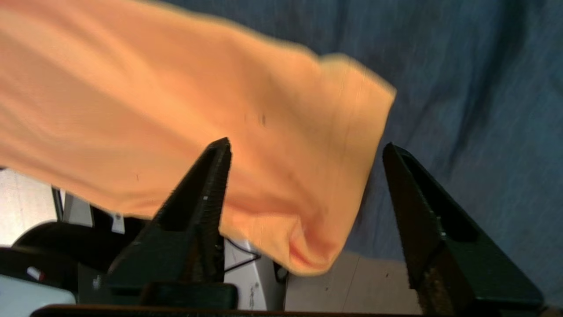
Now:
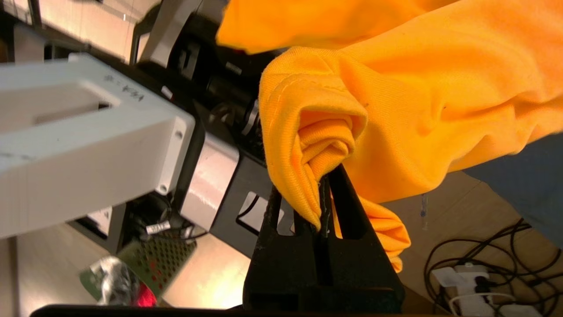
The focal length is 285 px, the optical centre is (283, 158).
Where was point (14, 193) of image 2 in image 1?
out of view
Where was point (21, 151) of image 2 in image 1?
out of view
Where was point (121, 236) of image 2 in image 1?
out of view
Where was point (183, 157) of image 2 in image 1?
out of view
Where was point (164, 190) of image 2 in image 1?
out of view
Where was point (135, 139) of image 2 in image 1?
out of view
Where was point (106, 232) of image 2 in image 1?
out of view
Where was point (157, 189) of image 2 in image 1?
out of view
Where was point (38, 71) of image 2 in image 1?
out of view
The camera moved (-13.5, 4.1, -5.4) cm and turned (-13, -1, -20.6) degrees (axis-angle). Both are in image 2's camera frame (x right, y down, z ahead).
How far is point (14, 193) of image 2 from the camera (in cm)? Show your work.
In image 1: out of view, so can't triangulate
Depth by eye ≈ 23.1 cm
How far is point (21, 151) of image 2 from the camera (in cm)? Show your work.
In image 1: out of view, so can't triangulate
Depth by eye ≈ 23.1 cm
